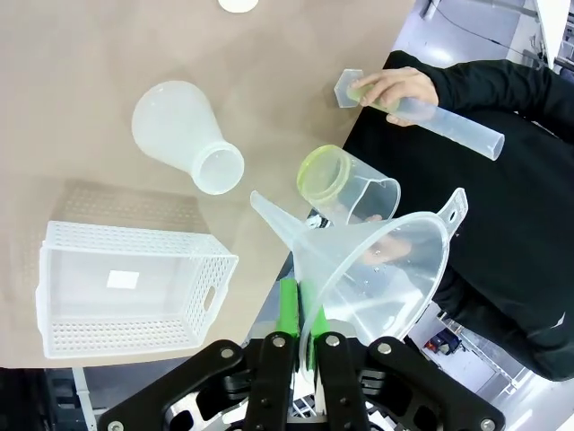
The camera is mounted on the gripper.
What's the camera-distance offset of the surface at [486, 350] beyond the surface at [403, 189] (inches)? 186.8 in
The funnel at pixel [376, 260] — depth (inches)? 6.8 in
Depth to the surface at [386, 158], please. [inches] 22.2 in
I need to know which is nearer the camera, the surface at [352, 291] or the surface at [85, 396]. the surface at [352, 291]
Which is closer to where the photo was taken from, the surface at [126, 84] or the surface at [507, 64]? the surface at [126, 84]
